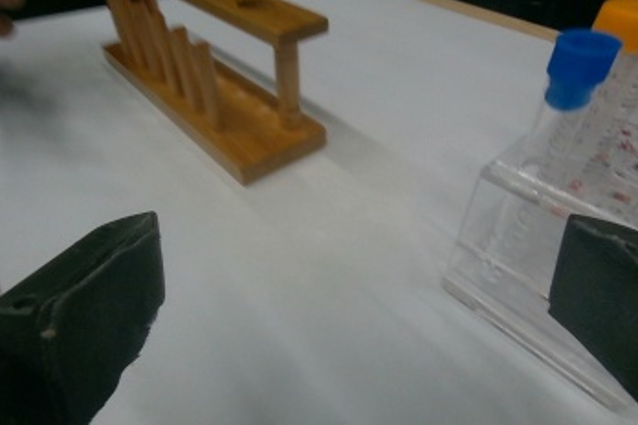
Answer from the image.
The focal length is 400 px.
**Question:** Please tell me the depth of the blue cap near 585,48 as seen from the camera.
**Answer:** 112 mm

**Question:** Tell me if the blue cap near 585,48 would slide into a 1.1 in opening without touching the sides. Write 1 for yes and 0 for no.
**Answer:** 1

